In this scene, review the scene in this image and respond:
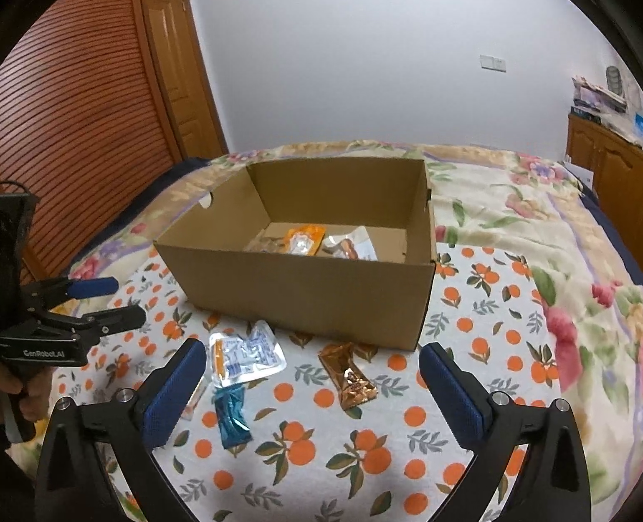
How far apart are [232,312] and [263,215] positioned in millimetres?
224

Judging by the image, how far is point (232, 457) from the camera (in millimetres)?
180

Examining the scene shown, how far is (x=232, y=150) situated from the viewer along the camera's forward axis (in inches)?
74.42

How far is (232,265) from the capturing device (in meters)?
0.234

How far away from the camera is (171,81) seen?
118.7cm

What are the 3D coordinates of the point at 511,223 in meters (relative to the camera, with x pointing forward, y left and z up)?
(0.420, -0.391, 0.079)

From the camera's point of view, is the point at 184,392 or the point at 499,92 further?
the point at 499,92

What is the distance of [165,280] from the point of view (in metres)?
0.410

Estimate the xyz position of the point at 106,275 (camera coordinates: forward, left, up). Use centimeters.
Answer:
(41.2, 46.4, -2.8)

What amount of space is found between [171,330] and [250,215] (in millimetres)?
237

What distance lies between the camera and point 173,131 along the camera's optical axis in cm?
80.5

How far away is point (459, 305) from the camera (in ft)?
0.926

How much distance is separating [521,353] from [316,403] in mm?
233

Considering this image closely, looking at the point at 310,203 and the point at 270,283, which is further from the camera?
the point at 310,203

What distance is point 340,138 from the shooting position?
5.315ft

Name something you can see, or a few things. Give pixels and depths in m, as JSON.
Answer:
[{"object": "copper-gold foil packet", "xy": [349, 375], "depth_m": 0.227}, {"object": "floral bedspread", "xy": [528, 208], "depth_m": 0.465}]

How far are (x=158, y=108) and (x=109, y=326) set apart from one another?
3.210 feet
